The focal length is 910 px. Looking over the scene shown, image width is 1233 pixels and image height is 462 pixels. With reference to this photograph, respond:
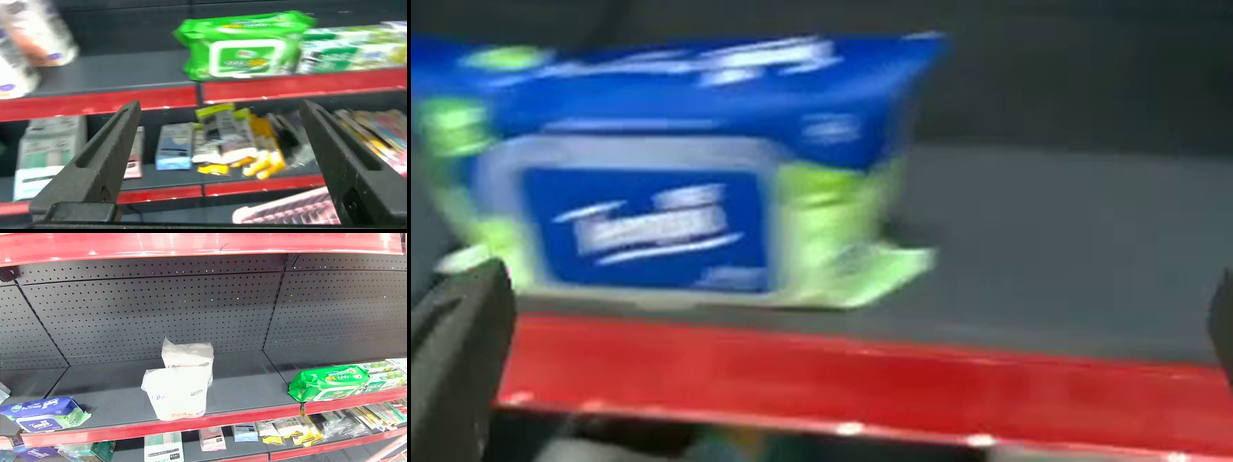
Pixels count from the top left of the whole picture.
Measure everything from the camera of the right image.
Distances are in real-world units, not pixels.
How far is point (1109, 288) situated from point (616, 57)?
0.22 metres

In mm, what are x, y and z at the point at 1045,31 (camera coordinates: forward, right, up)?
(581, 135, 120)

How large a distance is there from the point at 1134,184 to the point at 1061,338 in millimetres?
120

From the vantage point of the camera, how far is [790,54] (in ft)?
1.10

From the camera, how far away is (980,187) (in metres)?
0.45

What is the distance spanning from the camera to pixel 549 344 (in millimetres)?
384

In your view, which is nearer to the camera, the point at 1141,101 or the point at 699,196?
the point at 699,196

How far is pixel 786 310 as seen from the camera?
37.4 cm

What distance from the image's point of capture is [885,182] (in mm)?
354

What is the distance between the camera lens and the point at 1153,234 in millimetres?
414

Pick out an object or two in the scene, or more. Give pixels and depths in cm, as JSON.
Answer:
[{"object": "blue wipes pack", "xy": [654, 173], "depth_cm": 33.5}]

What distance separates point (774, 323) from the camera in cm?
37.0

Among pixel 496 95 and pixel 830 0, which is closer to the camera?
pixel 496 95

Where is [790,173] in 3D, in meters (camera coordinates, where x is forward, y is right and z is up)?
(0.332, -0.011, 0.020)

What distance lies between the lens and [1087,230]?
0.42 meters

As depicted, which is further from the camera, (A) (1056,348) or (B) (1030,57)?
(B) (1030,57)

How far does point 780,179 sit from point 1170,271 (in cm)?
17.5

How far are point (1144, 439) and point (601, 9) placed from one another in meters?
0.45
